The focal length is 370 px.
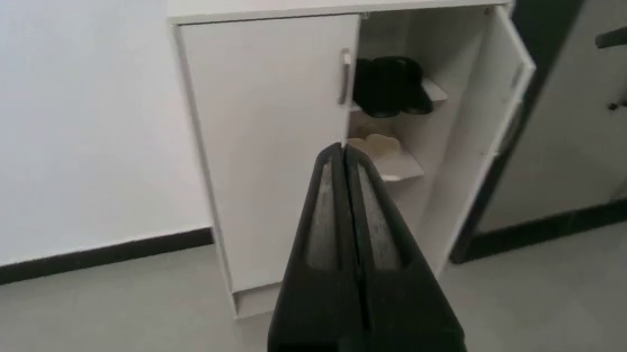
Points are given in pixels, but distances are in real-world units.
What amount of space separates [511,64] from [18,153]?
0.96 meters

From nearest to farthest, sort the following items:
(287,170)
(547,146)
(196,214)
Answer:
(287,170)
(547,146)
(196,214)

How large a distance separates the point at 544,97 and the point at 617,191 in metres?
0.61

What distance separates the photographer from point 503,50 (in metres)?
0.57

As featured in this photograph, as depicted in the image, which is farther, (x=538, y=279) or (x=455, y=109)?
(x=538, y=279)

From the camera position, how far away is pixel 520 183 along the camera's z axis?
881mm

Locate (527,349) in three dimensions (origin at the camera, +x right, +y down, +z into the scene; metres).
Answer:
(0.545, 0.442, 0.936)

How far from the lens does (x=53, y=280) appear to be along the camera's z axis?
3.252ft

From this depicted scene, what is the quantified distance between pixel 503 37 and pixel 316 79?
303 millimetres

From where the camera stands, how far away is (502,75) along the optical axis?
1.904 feet

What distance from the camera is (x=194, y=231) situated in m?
1.05

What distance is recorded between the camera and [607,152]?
36.05 inches

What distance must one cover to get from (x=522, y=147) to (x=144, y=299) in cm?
99.4

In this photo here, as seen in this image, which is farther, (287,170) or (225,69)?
(287,170)

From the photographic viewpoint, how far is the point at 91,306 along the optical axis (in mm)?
950

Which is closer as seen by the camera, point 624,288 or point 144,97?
point 144,97

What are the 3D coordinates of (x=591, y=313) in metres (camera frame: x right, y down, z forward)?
(0.769, 0.380, 1.012)

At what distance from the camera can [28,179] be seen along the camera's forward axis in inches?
32.06

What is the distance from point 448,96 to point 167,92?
580 millimetres

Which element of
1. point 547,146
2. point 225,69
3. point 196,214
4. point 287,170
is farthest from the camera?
point 196,214

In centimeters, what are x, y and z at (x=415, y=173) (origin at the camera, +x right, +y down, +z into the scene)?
(24.0, -0.6, 86.5)

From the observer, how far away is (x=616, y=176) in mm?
1010

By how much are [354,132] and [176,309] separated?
0.65 meters
